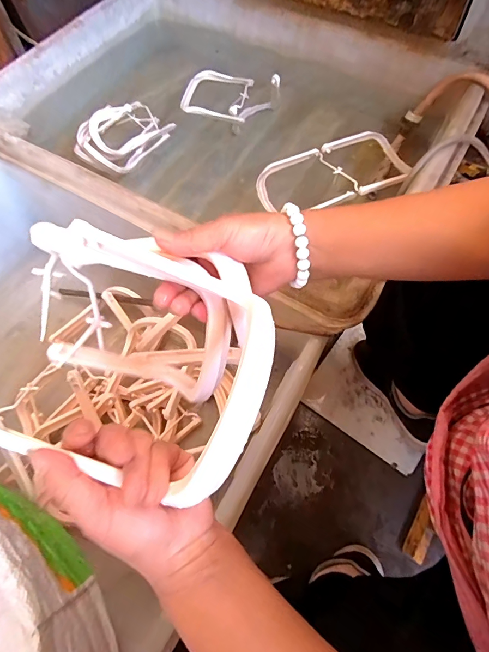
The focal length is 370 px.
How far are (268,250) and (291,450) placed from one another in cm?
56.7

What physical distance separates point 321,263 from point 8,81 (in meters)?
1.059

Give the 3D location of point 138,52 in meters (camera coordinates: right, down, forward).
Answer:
(-0.324, -0.839, 1.133)

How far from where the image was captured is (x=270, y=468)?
2.481 ft

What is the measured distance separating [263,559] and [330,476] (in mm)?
199

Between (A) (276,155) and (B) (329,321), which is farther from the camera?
(A) (276,155)

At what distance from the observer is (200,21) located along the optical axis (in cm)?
119.6

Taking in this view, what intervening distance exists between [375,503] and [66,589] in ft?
1.824

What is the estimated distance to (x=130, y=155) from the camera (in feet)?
3.041

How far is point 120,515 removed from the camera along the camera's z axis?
0.778ft

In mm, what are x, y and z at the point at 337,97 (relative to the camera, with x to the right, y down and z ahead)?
(275, -673, 1084)

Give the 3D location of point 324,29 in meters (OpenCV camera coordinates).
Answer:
(0.220, -0.819, 1.015)

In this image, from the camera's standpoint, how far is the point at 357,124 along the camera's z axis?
1.012 metres

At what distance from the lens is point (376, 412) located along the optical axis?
0.777 m

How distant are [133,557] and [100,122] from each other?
104.0 cm

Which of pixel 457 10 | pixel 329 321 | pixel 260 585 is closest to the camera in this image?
pixel 260 585

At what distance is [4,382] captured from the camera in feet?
2.661

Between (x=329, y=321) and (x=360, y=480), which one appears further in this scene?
(x=360, y=480)

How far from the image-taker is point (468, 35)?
0.921 m

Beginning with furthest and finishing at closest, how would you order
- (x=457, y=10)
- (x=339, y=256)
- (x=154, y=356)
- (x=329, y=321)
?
1. (x=457, y=10)
2. (x=329, y=321)
3. (x=154, y=356)
4. (x=339, y=256)

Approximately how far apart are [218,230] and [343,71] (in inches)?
41.10

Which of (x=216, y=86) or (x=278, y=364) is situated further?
(x=216, y=86)

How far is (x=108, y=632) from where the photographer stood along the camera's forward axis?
415 millimetres
